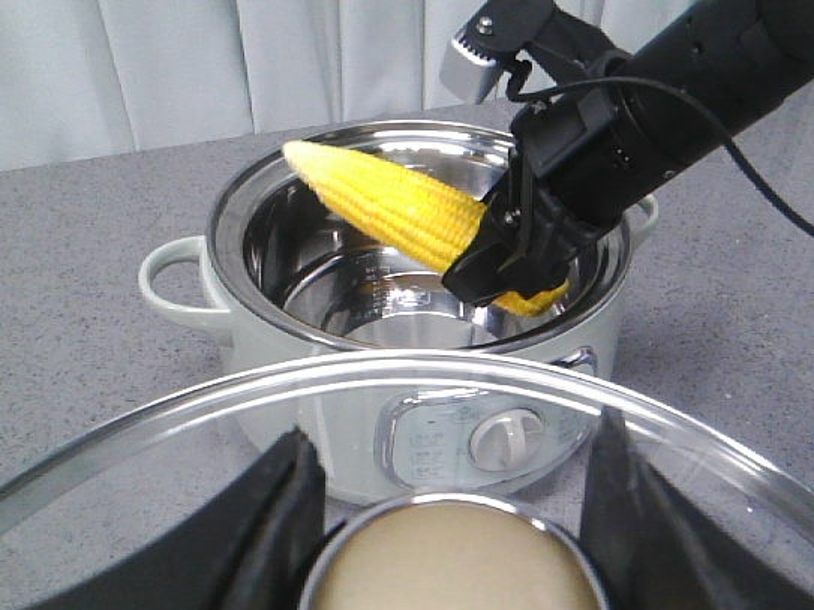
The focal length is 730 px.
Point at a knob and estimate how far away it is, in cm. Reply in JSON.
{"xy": [505, 438], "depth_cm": 33.9}
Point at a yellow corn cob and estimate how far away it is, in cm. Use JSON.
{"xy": [399, 206], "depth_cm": 39.7}
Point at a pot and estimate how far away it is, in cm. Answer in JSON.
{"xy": [296, 285], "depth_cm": 47.6}
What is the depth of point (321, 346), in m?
0.336
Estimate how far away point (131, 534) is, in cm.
39.3
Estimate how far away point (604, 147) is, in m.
0.328
